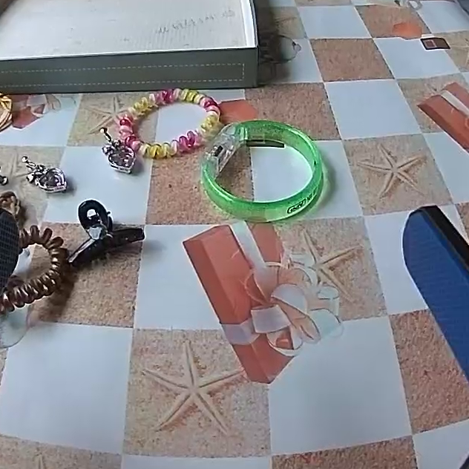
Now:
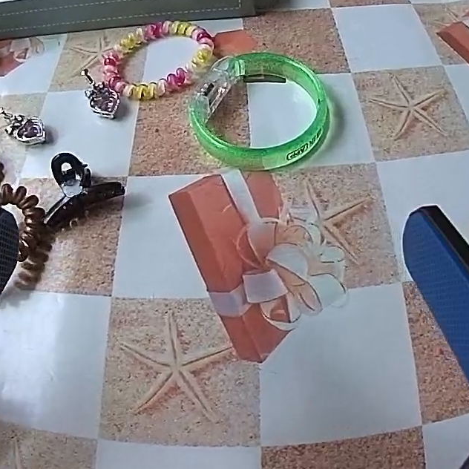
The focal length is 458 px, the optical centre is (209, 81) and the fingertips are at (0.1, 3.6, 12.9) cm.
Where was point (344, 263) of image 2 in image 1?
[339, 300]
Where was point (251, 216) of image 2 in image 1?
[256, 260]
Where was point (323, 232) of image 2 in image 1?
[320, 274]
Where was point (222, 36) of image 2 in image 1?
[227, 105]
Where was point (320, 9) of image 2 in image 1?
[313, 83]
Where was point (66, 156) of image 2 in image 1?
[92, 203]
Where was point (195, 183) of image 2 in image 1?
[206, 232]
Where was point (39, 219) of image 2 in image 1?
[64, 258]
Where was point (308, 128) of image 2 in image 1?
[304, 187]
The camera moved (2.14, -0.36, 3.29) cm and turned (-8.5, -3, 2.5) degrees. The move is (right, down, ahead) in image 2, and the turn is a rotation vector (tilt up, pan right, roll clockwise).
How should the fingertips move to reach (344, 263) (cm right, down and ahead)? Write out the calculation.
In image 1: (339, 300)
Lens distortion: too large to triangulate
Depth ≈ 18.5 cm
Right of the camera ≈ 6.0 cm
Down from the camera ≈ 8.1 cm
From the fingertips = (right, down, depth) - fingertips = (6.0, 8.1, 18.5) - (0.1, 3.6, 12.9) = (5.9, 4.5, 5.6) cm
Between the fingers? no
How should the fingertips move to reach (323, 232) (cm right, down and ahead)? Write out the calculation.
In image 1: (320, 274)
Lens distortion: too large to triangulate
Depth ≈ 19.7 cm
Right of the camera ≈ 5.3 cm
Down from the camera ≈ 6.9 cm
From the fingertips = (right, down, depth) - fingertips = (5.3, 6.9, 19.7) - (0.1, 3.6, 12.9) = (5.2, 3.3, 6.8) cm
Between the fingers? no
